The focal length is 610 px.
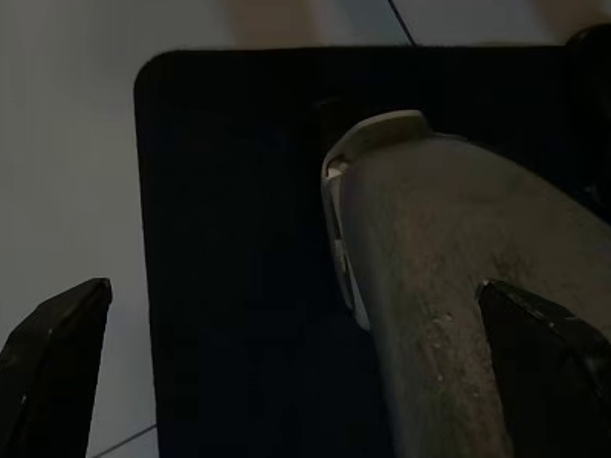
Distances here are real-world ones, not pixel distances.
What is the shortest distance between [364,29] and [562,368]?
0.557 m

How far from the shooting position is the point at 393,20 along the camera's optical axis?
60.3 centimetres

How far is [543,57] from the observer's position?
620 millimetres

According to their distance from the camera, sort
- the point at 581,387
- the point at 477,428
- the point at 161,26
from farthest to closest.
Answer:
the point at 161,26, the point at 477,428, the point at 581,387

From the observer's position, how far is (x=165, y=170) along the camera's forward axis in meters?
0.605

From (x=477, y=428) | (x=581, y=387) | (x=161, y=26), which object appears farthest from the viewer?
(x=161, y=26)

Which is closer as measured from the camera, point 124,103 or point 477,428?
point 477,428

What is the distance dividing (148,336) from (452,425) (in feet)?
1.823

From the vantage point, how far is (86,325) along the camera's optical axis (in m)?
0.094

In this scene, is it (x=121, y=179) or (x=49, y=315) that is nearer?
(x=49, y=315)

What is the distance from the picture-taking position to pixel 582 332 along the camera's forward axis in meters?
0.088

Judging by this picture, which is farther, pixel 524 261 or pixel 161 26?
pixel 161 26

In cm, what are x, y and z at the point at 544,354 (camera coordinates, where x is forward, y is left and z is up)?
(9.1, -3.4, -1.8)

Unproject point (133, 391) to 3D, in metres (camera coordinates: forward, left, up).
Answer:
(0.638, 0.183, -0.174)

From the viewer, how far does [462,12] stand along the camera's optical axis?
0.608m

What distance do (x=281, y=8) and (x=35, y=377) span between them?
56.8 centimetres

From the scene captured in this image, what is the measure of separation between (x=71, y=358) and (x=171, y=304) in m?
0.551

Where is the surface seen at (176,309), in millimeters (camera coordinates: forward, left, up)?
(625, 134, -83)

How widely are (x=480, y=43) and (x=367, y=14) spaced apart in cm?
11.5

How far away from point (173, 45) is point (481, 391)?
0.541 m

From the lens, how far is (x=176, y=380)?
0.635 m

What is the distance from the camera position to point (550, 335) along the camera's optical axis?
0.090m

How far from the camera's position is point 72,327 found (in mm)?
87
